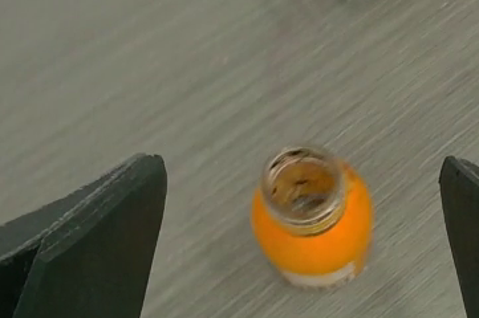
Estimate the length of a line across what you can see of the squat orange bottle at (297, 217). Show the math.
Physical size ≈ 6.0 cm
Edges: (251, 217), (372, 217)
Size in the image = 372 − 251 = 121 px
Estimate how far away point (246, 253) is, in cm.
32.8
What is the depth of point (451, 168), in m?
0.144
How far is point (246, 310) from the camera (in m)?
0.312
